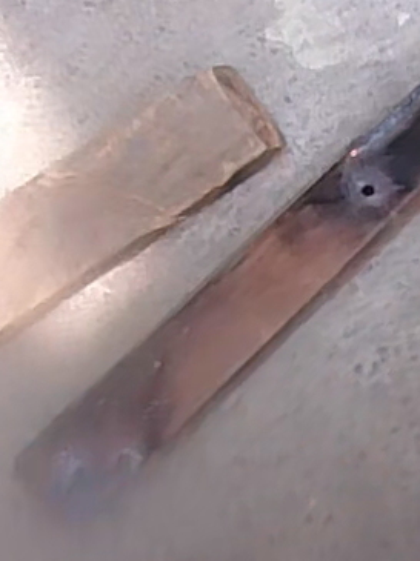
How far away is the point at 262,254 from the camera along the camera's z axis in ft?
1.811

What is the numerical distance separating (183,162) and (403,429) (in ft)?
0.685

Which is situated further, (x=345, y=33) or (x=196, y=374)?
(x=345, y=33)

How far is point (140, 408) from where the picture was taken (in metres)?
0.537

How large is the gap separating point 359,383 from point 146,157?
189 millimetres

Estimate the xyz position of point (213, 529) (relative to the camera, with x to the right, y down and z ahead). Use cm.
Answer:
(0.2, 14.3, 57.6)

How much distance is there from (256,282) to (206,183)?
0.230 ft

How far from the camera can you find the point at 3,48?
2.064ft

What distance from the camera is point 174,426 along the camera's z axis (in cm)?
54.0

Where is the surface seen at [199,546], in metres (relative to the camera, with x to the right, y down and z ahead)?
(-0.006, 0.152, 0.575)

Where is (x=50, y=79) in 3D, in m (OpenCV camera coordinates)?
(-0.107, -0.135, 0.624)

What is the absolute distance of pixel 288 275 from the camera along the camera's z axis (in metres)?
0.546

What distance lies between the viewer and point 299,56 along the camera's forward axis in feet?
2.048

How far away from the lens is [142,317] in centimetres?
60.1

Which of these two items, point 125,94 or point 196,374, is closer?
point 196,374

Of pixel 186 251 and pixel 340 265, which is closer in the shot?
pixel 340 265

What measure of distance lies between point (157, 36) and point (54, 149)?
0.105 metres

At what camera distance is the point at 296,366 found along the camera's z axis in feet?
1.920

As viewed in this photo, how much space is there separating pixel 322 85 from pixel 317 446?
233 mm

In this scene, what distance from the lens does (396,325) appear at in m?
0.590

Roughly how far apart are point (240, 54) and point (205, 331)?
20.1cm
